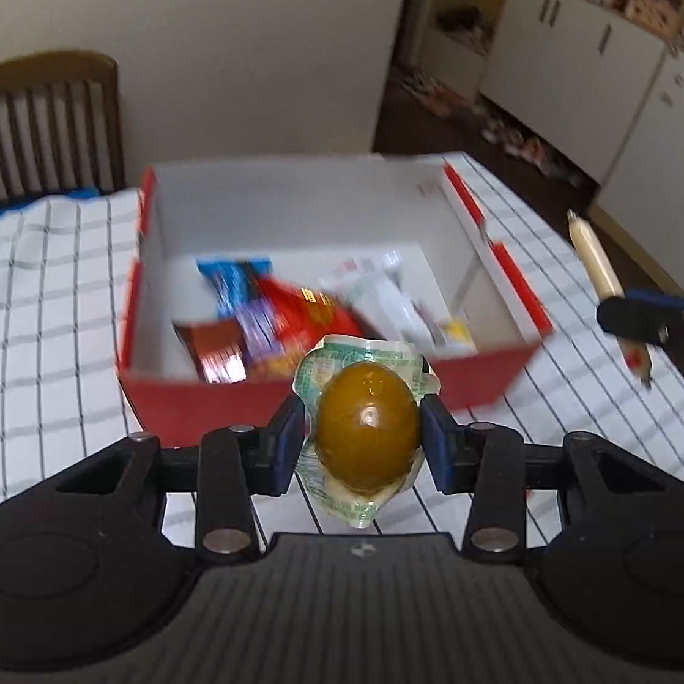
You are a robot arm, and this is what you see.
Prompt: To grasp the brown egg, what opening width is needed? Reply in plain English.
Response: Close to 3.0 cm.

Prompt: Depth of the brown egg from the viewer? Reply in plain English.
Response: Somewhere near 12.1 cm.

